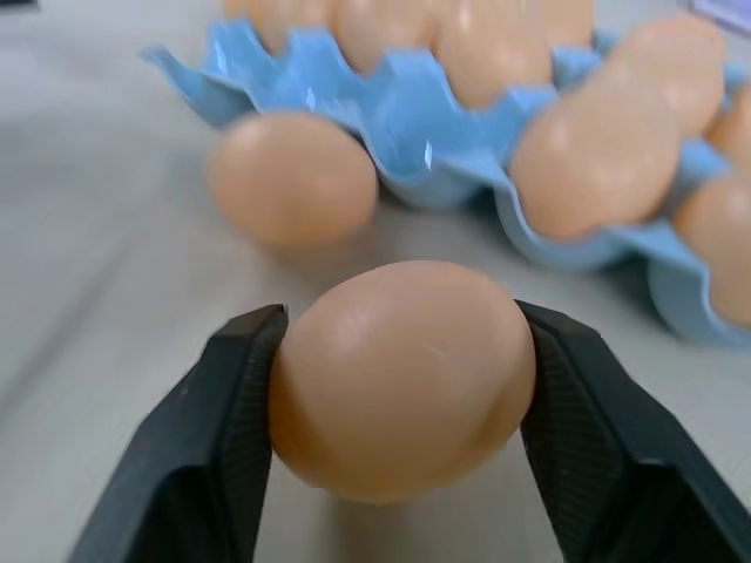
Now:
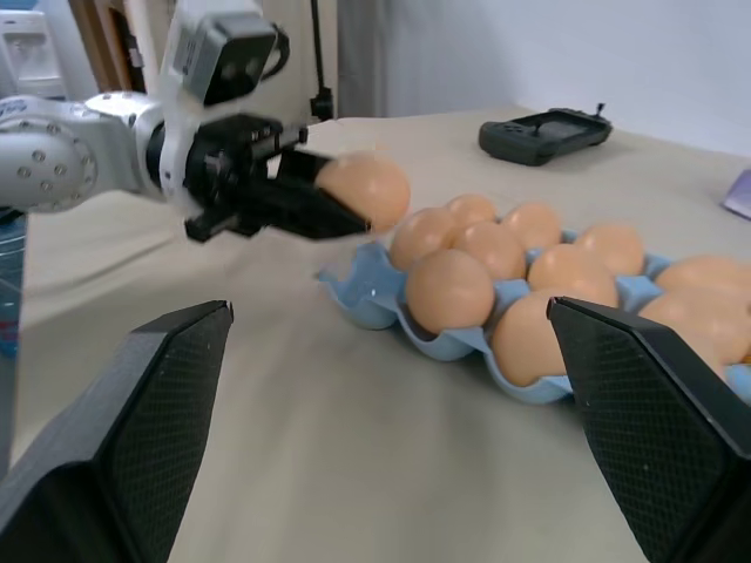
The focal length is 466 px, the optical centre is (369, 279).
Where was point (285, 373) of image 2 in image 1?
[110, 193]
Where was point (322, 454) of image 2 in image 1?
[142, 287]
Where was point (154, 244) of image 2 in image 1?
out of view
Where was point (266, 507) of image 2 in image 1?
[48, 358]
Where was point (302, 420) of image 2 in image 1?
[122, 247]
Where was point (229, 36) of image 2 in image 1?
out of view
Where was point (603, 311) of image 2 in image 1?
on the gripper
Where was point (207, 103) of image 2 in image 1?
out of view
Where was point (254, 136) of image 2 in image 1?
out of view
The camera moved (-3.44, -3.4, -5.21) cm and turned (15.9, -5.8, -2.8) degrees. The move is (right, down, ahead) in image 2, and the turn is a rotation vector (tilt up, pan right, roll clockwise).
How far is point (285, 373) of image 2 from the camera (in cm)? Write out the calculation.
Same point in image 1: (110, 193)
Lens distortion: small
With the camera's turn undone = (110, 193) rotated by (-15.9, 5.8, 2.8) degrees = (173, 314)
Parallax in x = 173 - 285 = -112 px
Pixels from centre = 173 - 369 = -196 px
Depth = (focal length × move right - pixels from centre × move ahead) / parallax = (466 × (-3.44) - (-196) × (-5.21)) / (-112) = (-1603.04 - 1021.16) / (-112) = -2624.2 / (-112) = 23.4 cm
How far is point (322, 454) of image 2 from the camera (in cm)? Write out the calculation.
Same point in image 1: (142, 287)
Lens distortion: small
With the camera's turn undone = (142, 287) rotated by (-15.9, 5.8, 2.8) degrees = (187, 407)
Parallax in x = 187 - 322 = -135 px
Pixels from centre = 187 - 369 = -182 px
Depth = (focal length × move right - pixels from centre × move ahead) / parallax = (466 × (-3.44) - (-182) × (-5.21)) / (-135) = (-1603.04 - 948.22) / (-135) = -2551.26 / (-135) = 18.9 cm
